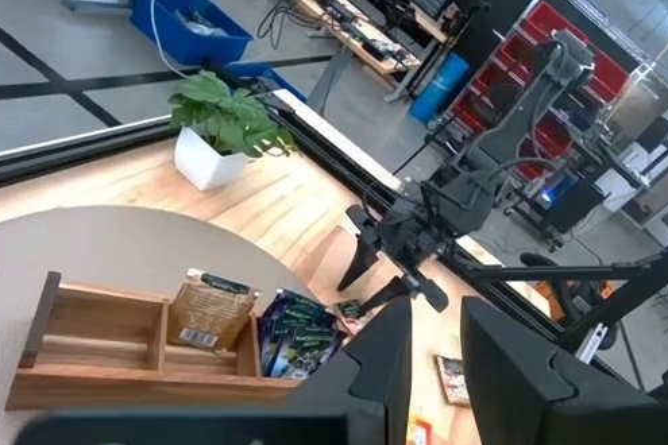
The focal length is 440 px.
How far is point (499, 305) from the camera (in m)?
0.830
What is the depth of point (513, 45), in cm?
397.9
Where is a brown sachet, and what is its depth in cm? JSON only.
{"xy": [212, 305], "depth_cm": 38.0}
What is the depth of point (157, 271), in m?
0.437
